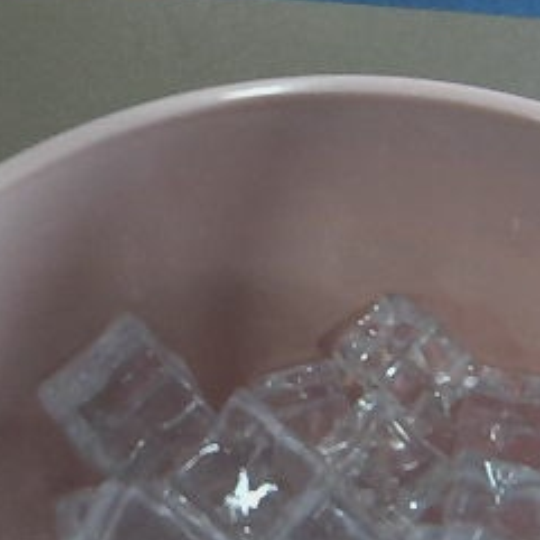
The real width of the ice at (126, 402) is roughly 26 millimeters.
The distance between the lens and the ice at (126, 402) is 200 millimeters.
